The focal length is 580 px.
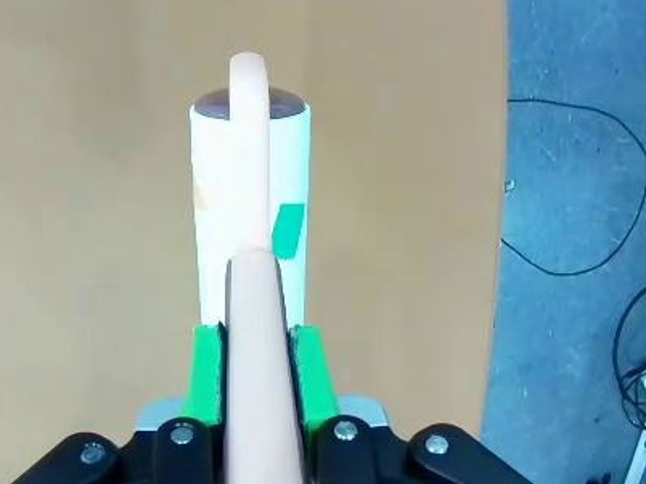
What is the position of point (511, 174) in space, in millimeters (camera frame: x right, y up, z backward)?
(437, 153, -1298)

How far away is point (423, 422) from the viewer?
45.3cm

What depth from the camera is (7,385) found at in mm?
429

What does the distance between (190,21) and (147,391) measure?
0.279m

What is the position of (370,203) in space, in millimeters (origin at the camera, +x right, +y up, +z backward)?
(33, 27, -404)

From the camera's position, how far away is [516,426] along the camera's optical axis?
4.878ft

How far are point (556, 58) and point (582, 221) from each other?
395 mm

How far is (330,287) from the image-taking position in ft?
1.373

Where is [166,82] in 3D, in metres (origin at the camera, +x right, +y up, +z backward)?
(-0.105, 0.107, -0.374)

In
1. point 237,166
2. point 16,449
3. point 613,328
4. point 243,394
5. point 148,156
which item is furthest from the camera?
point 613,328

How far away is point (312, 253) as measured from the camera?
411 mm

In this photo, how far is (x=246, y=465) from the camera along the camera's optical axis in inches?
4.27

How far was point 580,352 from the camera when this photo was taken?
1436 millimetres

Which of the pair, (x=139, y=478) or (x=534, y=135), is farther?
(x=534, y=135)

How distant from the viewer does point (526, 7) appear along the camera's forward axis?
1.194 metres

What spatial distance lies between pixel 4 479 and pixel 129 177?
320mm

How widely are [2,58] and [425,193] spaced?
319 mm

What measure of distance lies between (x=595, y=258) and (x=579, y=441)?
555mm

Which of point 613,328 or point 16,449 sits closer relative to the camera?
point 16,449

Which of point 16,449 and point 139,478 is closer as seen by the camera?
point 139,478

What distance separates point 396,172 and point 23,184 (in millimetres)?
269

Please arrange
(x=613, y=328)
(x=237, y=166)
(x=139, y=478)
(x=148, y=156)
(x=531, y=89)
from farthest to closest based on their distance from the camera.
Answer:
(x=613, y=328), (x=531, y=89), (x=148, y=156), (x=237, y=166), (x=139, y=478)

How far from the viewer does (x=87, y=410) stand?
43.8 cm
